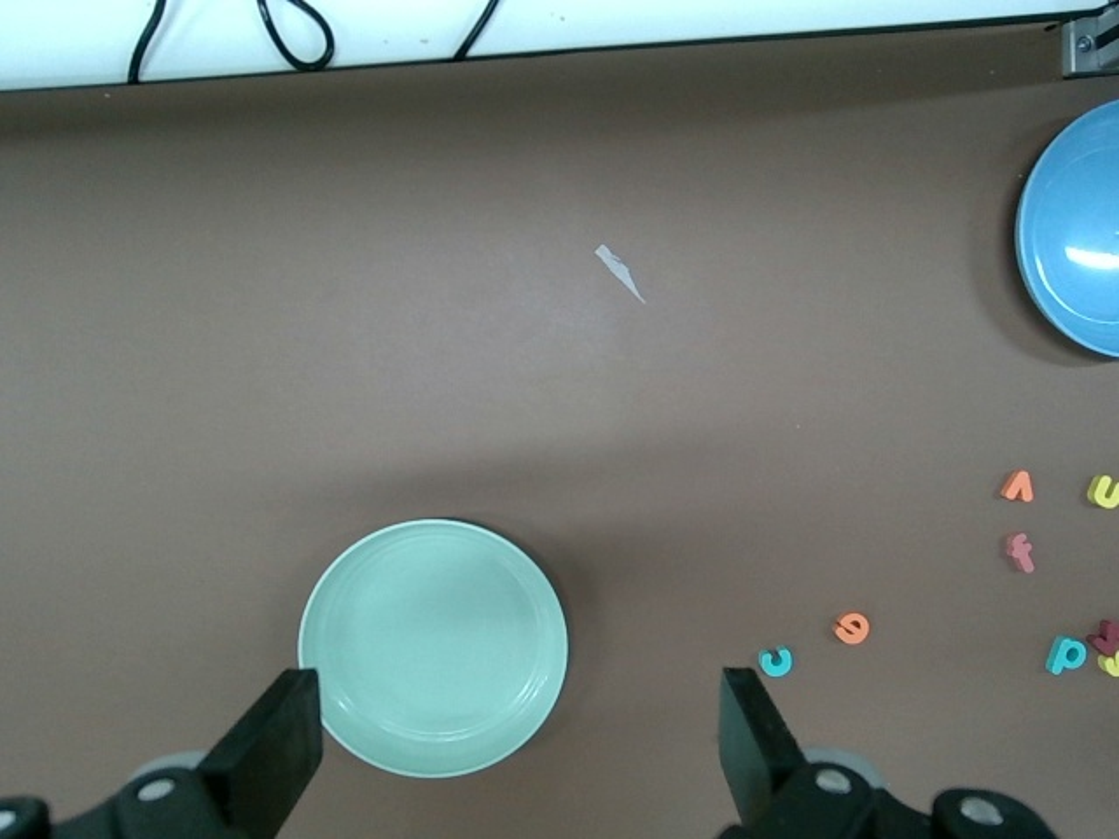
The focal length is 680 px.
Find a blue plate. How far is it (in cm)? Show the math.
Location: (1070, 200)
Endpoints: (1067, 128), (1067, 334)
Span in the image = 334 - 128 = 206 px
Physical span ≈ 15.4 cm
Distance from the camera = focal length · physical span / span in the image = 680 · 15.4 / 206 = 50.8 cm
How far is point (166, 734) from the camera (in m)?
0.518
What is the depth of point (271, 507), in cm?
51.0
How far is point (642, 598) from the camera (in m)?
0.532
